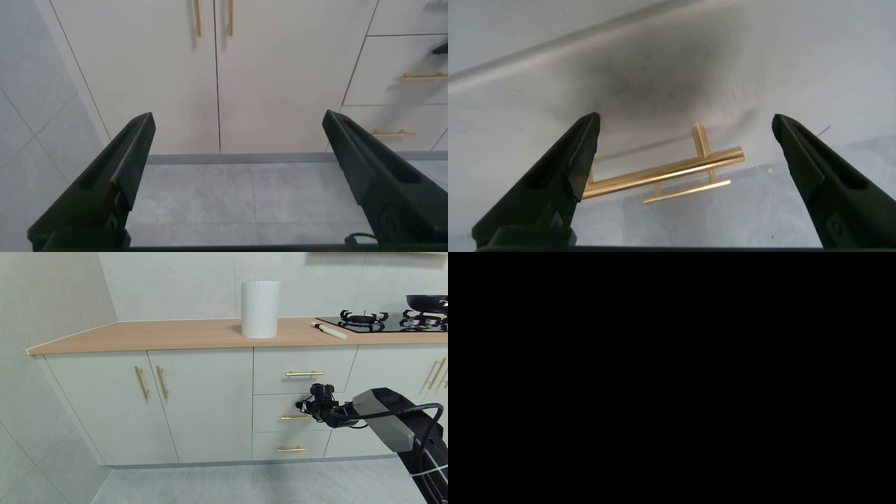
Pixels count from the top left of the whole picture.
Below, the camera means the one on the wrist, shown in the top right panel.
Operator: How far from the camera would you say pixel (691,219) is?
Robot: 55.1 cm
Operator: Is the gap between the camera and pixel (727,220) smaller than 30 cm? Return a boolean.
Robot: False
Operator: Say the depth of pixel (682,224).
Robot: 55.3 cm
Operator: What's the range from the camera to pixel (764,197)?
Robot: 52.3 cm
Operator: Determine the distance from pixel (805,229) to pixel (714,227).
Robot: 19.5 cm
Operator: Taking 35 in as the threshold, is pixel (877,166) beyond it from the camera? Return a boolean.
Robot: False
